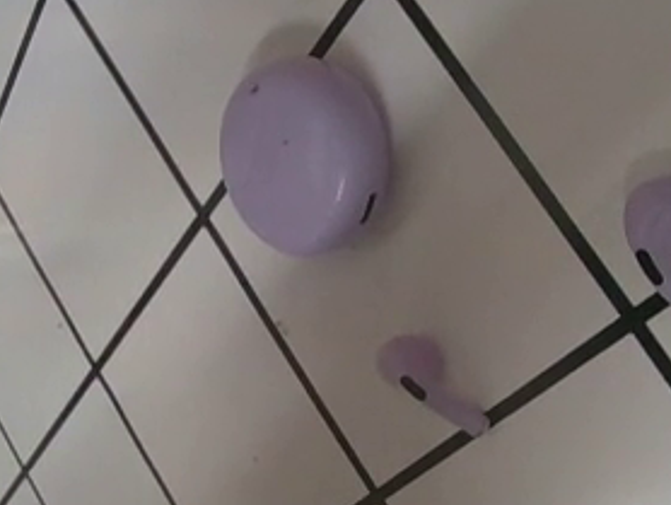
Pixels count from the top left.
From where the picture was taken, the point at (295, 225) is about 24.1 centimetres away.
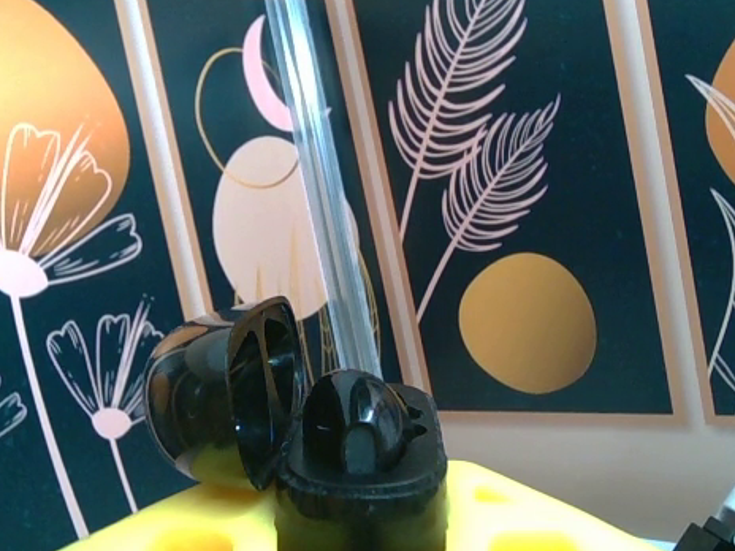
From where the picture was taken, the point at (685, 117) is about 64.8 centimetres away.
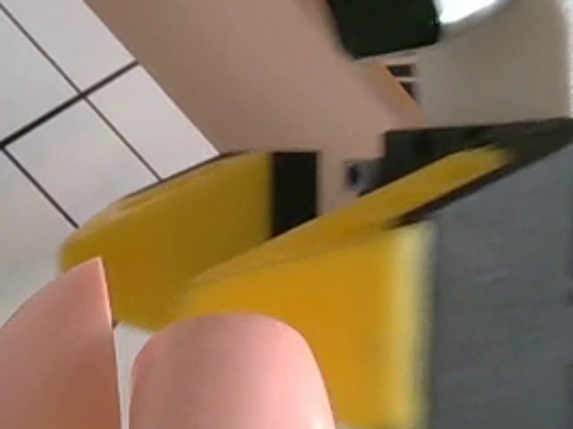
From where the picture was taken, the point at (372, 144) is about 65.7 centimetres away.
